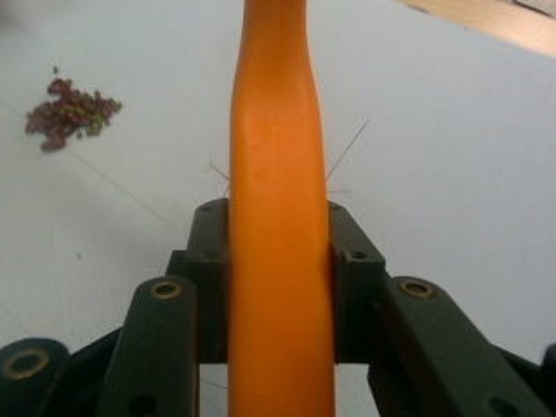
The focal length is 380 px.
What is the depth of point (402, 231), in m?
0.224
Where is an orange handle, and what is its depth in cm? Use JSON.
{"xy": [282, 350], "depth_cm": 7.7}
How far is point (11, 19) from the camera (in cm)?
33.4
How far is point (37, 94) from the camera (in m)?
0.286
